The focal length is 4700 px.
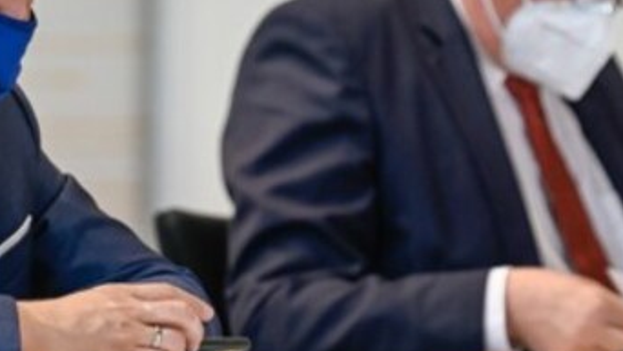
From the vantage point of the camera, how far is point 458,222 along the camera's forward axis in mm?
6531

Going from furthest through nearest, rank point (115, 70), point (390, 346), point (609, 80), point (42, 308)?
point (115, 70)
point (609, 80)
point (390, 346)
point (42, 308)

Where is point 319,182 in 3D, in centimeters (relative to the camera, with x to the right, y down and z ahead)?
(1, 1, 638)

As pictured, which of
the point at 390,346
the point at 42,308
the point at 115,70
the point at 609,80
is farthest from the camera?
the point at 115,70

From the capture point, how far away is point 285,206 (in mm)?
6332

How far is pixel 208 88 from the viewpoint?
29.0 ft

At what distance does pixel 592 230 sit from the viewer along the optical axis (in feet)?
22.4

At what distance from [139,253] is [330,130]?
129cm

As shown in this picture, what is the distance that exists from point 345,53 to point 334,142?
0.19 meters

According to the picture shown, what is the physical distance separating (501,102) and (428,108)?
28 centimetres

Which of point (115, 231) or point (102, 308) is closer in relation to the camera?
point (102, 308)

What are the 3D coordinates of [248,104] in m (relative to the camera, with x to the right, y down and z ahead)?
(-0.09, -0.10, 6.67)

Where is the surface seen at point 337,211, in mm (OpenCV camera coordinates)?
(36, 49, 6345)

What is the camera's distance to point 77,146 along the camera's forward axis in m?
8.80

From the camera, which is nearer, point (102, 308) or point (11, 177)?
point (102, 308)

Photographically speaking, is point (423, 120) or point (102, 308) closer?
point (102, 308)

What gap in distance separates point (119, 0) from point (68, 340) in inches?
183

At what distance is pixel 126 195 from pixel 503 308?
2.79 m

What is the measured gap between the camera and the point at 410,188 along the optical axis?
6.50 meters

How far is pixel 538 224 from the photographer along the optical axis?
22.1 ft

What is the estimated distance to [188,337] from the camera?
4360mm

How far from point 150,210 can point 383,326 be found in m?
2.73

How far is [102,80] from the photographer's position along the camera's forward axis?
28.9 feet
